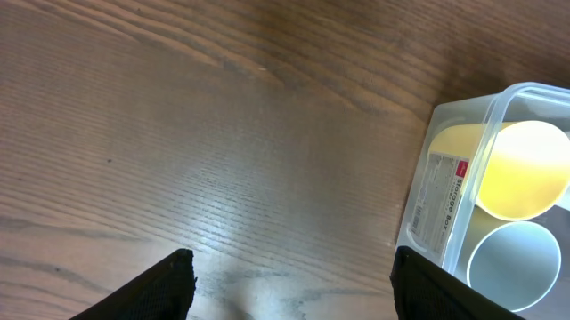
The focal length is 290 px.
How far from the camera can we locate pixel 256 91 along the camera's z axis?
10.72 inches

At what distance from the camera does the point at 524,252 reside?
250mm

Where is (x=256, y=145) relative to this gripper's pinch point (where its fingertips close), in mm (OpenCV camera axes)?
(-29, -48, 185)

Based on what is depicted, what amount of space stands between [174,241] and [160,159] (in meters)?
0.083

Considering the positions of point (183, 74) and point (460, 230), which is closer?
point (460, 230)

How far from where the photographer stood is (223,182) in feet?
0.930

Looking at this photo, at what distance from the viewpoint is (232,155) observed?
11.02 inches

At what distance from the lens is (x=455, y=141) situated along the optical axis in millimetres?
236

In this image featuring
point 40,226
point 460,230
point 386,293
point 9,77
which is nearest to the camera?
point 460,230

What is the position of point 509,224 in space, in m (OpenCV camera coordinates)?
(0.170, 0.049, 0.219)

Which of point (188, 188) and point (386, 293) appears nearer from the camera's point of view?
point (188, 188)

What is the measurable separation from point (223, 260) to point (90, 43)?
9.38 inches

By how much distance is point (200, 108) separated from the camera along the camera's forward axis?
10.64 inches

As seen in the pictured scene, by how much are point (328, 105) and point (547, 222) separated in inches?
11.15

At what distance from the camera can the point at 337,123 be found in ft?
0.931

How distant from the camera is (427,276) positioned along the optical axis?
0.238 ft

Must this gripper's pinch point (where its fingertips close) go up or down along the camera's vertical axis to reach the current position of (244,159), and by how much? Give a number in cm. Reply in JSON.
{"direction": "up", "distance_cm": 3.5}

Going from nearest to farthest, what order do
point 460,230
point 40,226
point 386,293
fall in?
point 460,230
point 40,226
point 386,293

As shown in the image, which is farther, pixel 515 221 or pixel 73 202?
pixel 73 202

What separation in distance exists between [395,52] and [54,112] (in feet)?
1.056

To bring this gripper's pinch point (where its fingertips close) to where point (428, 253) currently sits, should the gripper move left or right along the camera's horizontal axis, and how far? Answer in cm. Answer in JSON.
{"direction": "right", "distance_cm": 11.8}

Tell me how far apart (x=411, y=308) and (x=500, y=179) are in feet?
0.647

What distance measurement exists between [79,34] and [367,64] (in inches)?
10.29

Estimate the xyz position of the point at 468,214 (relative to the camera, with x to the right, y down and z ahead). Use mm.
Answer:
(128, 39, 204)

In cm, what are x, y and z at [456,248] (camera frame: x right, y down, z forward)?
(12.2, 6.4, 20.8)

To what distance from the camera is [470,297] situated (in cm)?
6.1

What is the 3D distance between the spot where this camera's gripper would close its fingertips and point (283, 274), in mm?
226
